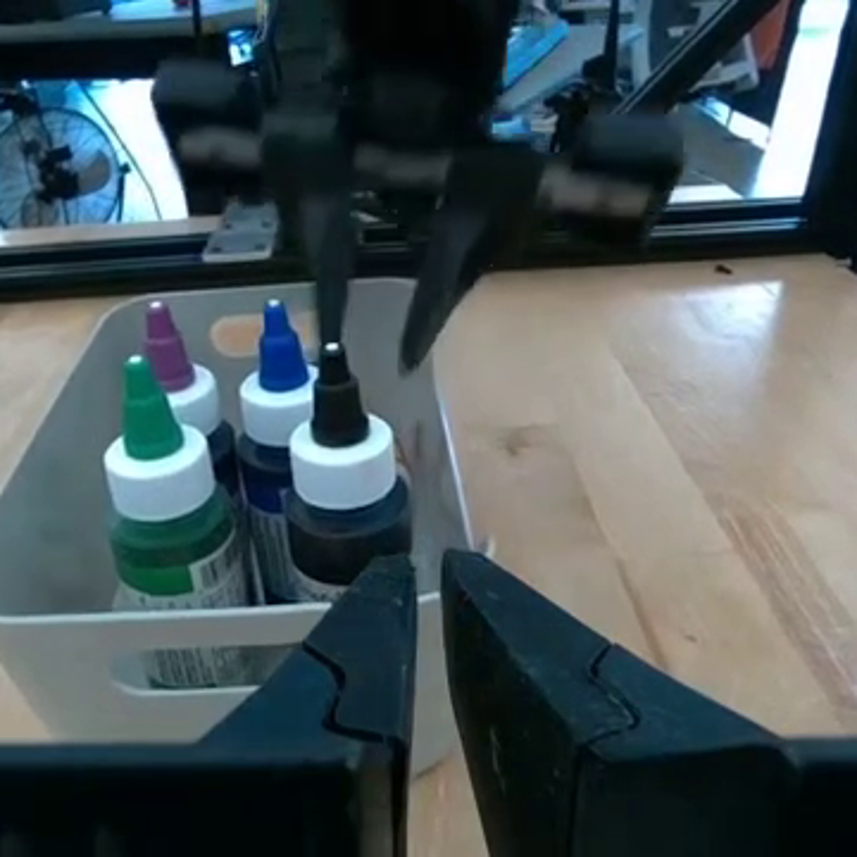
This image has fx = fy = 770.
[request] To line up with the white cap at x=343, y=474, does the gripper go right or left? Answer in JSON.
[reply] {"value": "left"}
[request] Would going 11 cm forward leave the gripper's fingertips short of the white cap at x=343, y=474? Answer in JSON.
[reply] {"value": false}
